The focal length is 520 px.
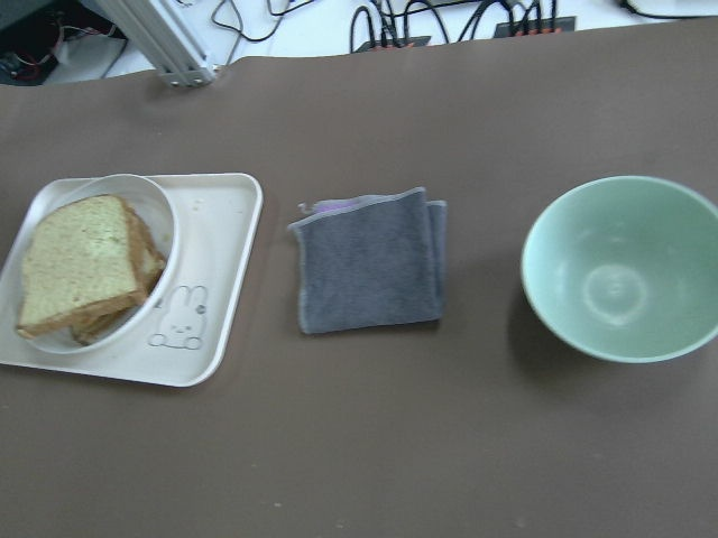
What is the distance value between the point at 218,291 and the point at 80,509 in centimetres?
22.6

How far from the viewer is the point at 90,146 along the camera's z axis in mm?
647

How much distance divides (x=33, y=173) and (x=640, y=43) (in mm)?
704

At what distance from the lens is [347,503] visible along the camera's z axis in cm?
39.6

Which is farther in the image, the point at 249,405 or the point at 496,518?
the point at 249,405

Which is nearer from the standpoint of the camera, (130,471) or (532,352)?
(532,352)

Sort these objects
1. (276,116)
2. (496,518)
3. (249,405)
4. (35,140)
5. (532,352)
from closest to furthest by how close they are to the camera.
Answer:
(496,518)
(532,352)
(249,405)
(276,116)
(35,140)

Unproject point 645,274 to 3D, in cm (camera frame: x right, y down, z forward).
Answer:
(20.9, 0.5, 38.0)

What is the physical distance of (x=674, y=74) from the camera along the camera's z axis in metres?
0.452

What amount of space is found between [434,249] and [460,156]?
0.101m

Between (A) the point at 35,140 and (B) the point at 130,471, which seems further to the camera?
(A) the point at 35,140

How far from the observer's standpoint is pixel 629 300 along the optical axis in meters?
0.379

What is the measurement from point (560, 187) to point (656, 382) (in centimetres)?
17.3

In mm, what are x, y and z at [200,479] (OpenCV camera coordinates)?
(-135, 179, 437)

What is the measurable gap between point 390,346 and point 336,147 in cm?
22.0

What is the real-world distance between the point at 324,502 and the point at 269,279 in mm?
203

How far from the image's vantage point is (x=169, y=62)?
1.966ft

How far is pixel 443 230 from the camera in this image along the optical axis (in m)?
0.455

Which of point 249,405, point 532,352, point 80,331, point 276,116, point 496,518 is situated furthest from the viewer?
point 276,116

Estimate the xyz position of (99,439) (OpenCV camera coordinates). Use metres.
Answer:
(-0.242, 0.160, 0.481)

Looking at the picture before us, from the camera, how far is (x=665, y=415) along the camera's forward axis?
356 mm

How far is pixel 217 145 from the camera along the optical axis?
0.583m

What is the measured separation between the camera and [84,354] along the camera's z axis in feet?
1.709
